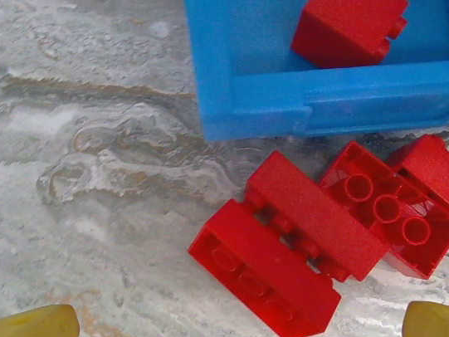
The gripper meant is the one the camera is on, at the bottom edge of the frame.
the long red brick z-depth (inches) ... 5.3
end effector centering move for the blue tray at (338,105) (inches; use signs: + is right and down) ... (1.5, -2.0)
side shift to align with the long red brick (inches; count right as positive) ... 0.3
the blue tray offset from fingertips along pointing direction (inches) ... 2.3
